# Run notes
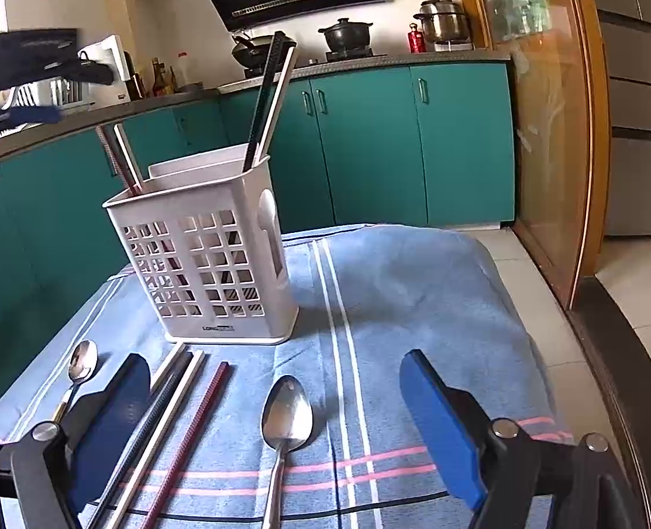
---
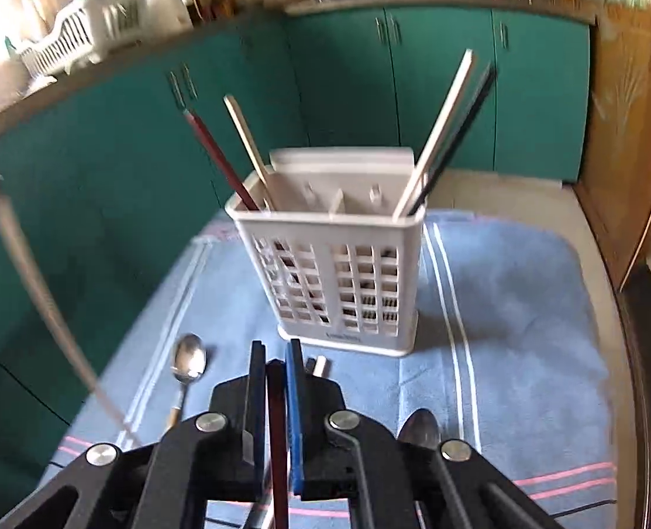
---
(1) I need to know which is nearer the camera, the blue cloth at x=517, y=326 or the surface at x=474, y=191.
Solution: The blue cloth at x=517, y=326.
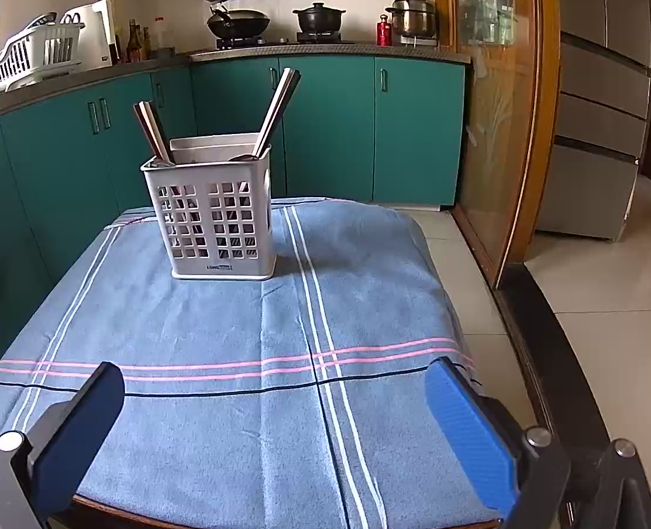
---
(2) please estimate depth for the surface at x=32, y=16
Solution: 83.9 cm.
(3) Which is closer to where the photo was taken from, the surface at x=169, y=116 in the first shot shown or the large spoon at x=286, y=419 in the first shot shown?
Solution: The large spoon at x=286, y=419 in the first shot shown.
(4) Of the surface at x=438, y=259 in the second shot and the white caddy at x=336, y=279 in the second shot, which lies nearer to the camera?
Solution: The white caddy at x=336, y=279 in the second shot.
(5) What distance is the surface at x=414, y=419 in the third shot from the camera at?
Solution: 28.3 cm.
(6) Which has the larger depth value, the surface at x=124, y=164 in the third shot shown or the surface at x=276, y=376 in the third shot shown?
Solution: The surface at x=124, y=164 in the third shot shown.
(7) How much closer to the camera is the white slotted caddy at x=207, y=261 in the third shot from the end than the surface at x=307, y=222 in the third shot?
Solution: 26.9 cm.
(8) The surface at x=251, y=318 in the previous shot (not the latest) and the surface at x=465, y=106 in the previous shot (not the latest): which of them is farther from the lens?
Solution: The surface at x=465, y=106 in the previous shot (not the latest).
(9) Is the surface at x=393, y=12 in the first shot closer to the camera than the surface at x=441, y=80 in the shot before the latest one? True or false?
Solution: False.
